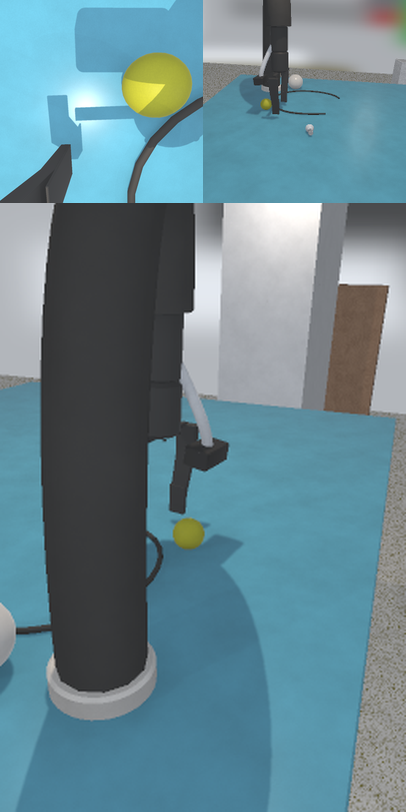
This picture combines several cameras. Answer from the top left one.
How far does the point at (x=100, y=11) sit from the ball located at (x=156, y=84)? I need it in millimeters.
71

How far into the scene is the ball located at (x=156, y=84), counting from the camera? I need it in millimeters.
63

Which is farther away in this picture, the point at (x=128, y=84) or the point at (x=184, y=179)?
point at (x=184, y=179)

